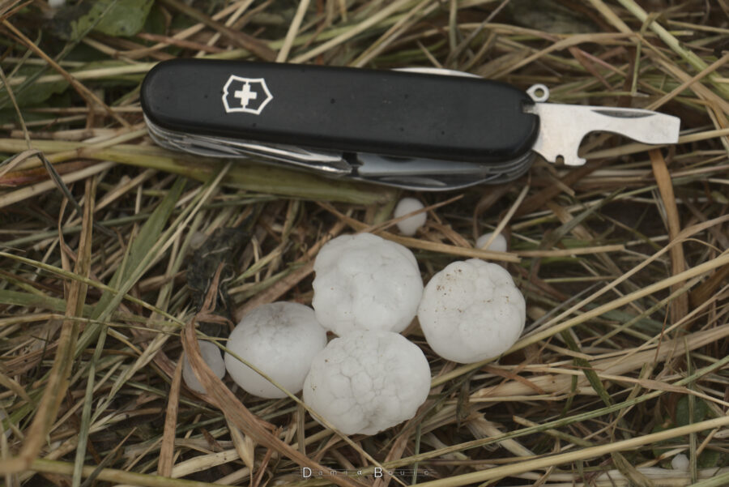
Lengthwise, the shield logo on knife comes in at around 1.2 cm.
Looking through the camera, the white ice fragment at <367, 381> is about 17.8 cm away.
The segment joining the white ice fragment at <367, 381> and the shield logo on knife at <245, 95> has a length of 7.5 cm.
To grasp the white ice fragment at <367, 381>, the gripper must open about 2.7 cm.
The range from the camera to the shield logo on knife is 20.3 cm.
